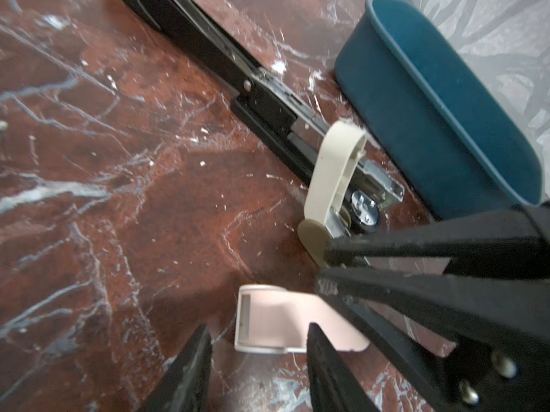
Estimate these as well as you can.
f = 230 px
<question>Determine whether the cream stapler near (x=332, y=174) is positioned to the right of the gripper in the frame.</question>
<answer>Yes.</answer>
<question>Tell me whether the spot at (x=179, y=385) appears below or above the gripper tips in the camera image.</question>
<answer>Below.</answer>
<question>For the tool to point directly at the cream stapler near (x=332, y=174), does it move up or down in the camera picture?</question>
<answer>Up.</answer>
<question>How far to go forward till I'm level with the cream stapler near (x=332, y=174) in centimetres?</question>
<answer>5.4 centimetres.</answer>
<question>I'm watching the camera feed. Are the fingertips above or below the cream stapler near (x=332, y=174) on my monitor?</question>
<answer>Below.</answer>
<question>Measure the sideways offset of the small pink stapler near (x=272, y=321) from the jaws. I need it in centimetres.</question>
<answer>Right: 0.7 centimetres.</answer>
